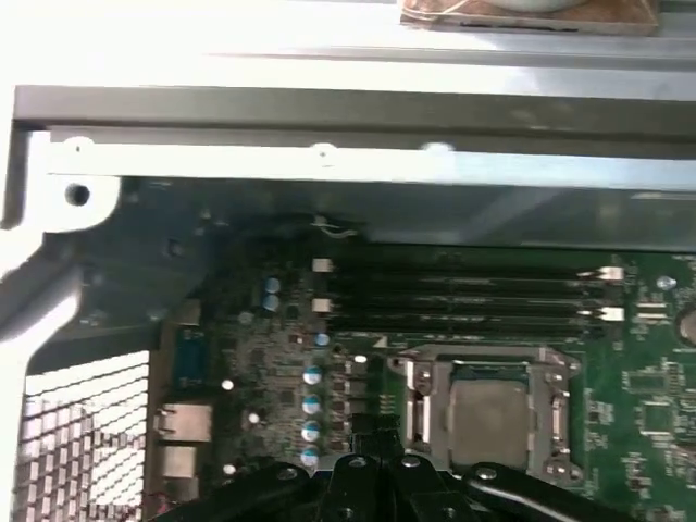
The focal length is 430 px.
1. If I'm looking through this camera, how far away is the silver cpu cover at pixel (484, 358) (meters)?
approx. 0.228 meters
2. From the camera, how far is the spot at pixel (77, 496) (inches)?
approx. 5.7 inches
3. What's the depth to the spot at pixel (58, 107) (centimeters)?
approx. 8.8 centimeters
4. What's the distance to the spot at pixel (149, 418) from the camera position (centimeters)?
approx. 19.5 centimeters
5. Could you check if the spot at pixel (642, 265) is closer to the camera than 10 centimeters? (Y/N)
N
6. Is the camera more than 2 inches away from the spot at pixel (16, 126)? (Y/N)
Y
